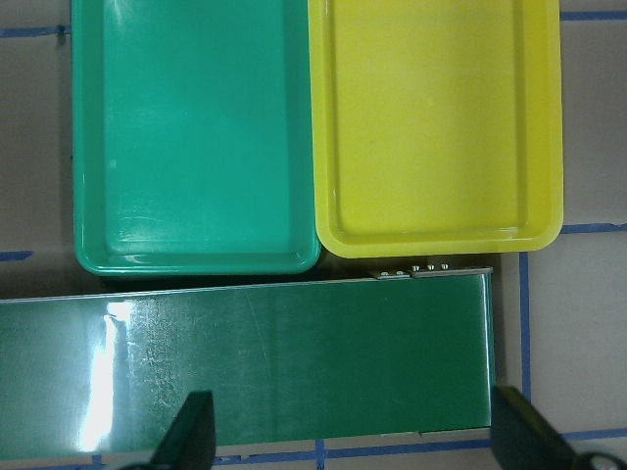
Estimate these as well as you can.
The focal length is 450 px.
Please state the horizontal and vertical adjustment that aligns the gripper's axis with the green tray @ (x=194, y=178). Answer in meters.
Left: 0.145m, up: 0.088m
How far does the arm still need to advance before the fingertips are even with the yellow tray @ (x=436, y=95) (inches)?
14.2in
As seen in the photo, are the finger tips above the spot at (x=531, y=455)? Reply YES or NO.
YES
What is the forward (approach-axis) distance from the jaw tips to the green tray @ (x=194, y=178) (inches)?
13.5in
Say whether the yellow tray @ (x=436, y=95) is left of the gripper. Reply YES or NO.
NO
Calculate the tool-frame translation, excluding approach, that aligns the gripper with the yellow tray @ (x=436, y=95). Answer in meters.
Right: 0.121m, up: 0.181m
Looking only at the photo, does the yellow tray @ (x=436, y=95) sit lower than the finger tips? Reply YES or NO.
NO
